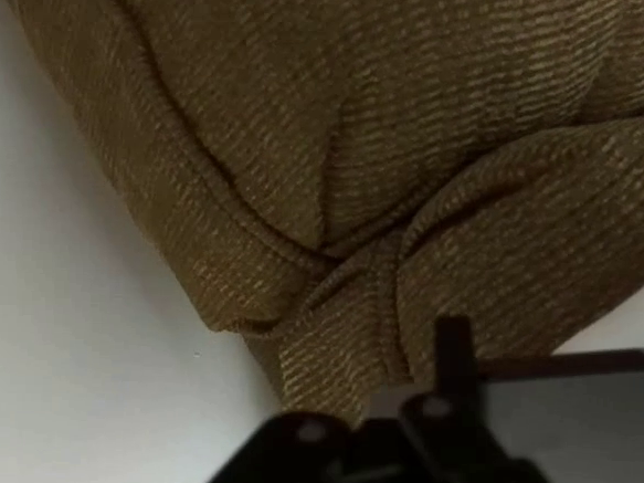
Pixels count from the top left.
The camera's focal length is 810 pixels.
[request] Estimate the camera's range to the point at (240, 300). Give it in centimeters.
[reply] 32 centimeters.
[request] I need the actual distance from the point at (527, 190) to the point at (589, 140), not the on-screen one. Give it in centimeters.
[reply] 2 centimeters.
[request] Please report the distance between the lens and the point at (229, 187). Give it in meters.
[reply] 0.30 meters.
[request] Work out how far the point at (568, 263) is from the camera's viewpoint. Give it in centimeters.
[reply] 22 centimeters.
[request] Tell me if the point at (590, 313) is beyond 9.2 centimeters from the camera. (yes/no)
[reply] Yes.
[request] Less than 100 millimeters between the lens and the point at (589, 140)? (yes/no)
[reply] No.
